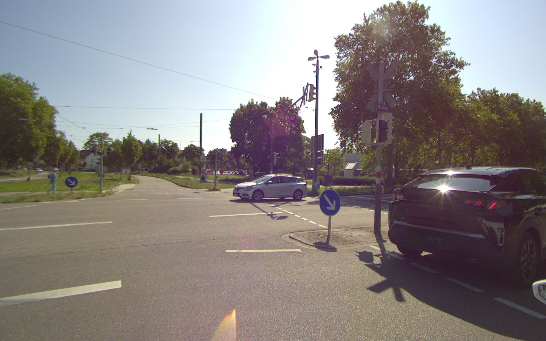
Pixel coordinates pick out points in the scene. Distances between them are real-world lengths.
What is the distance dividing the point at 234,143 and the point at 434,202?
4066 centimetres

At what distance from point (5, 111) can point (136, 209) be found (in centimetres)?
5163

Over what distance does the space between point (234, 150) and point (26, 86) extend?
35.6 m

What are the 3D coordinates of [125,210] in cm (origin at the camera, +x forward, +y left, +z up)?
(949, 506, -124)

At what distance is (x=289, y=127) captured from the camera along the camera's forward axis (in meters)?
40.5

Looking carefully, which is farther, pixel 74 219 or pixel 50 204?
pixel 50 204

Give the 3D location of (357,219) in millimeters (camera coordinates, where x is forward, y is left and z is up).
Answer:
(9029, -2651, -1454)

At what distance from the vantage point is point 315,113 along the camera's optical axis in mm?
24390

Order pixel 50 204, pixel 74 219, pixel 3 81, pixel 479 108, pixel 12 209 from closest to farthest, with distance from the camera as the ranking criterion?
pixel 74 219, pixel 12 209, pixel 50 204, pixel 479 108, pixel 3 81

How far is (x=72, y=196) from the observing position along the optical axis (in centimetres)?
1388

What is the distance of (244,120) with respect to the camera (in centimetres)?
4070

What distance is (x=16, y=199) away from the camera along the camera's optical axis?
1255cm

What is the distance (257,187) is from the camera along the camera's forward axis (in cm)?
1507

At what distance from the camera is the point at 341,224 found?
797 cm

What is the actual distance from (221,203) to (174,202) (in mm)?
2143

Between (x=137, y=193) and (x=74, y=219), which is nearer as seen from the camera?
(x=74, y=219)

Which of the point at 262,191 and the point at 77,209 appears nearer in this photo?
the point at 77,209

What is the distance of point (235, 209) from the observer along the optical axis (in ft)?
34.4

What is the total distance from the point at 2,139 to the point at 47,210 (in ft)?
200

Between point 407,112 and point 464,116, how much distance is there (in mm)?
13137

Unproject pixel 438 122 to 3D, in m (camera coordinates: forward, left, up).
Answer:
(26.27, -15.29, 4.47)

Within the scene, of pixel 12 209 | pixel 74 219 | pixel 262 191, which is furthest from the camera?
pixel 262 191

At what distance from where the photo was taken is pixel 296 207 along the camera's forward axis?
11702 millimetres
